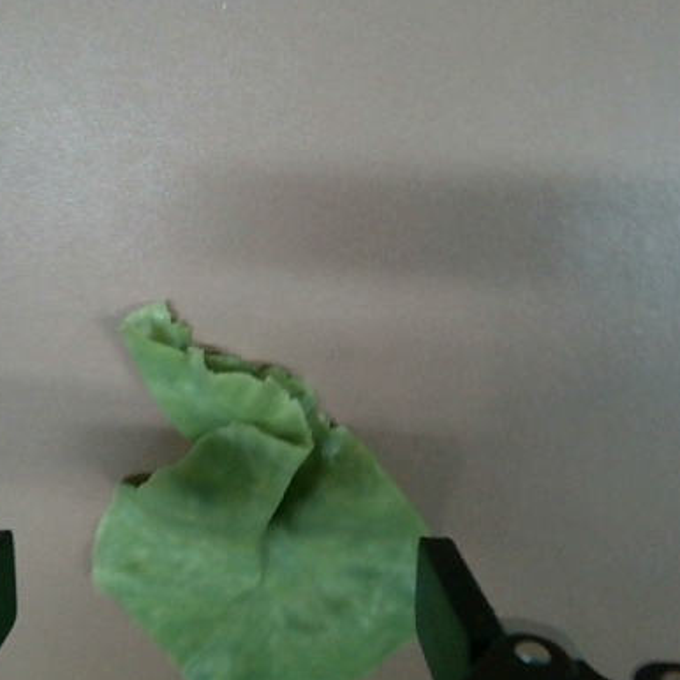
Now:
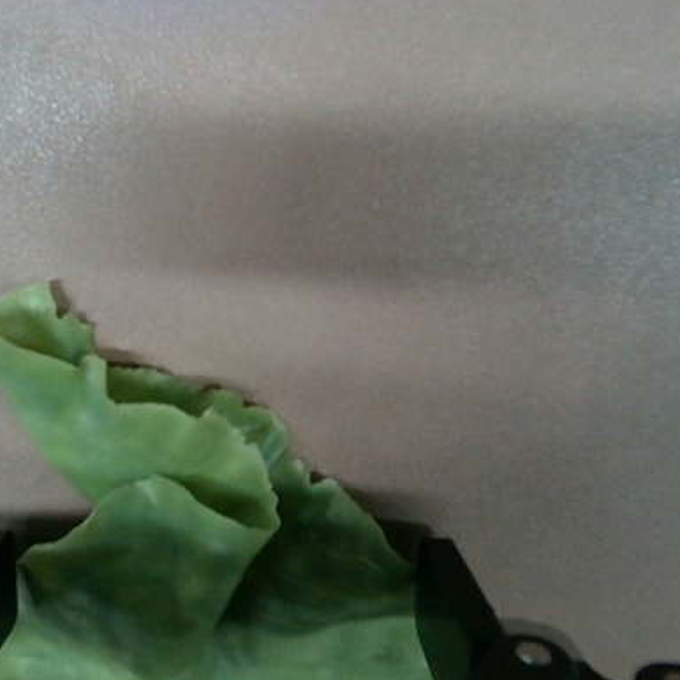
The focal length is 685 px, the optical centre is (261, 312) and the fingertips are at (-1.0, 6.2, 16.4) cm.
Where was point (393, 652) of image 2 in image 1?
[388, 542]
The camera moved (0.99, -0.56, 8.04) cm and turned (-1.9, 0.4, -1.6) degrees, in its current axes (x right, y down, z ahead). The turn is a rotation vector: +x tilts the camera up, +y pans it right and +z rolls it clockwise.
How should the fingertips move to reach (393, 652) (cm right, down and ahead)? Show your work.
Same point in image 1: (388, 542)
Lens distortion: small
With the camera's turn undone = (388, 542) rotated by (1.9, -0.4, 1.6) degrees = (376, 520)
Disparity in y = 520 - 652 = -132 px
Pixels from centre = 520 - 312 = 208 px
Depth = (focal length · move down - pixels from centre · move ahead) / disparity = (685 · (-0.56) - 208 · 8.04) / (-132) = (-383.6 - 1672.32) / (-132) = -2055.92 / (-132) = 15.6 cm
Right of the camera = (x - centre x) · depth / focal length = (393 - 261) · 15.6 / 685 = 3.0 cm
Down from the camera = (y - centre y) · depth / focal length = (652 - 312) · 15.6 / 685 = 7.7 cm
Offset = (right, down, depth) - fingertips = (3.0, 7.7, 15.6) - (-1.0, 6.2, 16.4) = (4.0, 1.5, -0.8) cm
Would the fingertips close on that exact spot? maybe
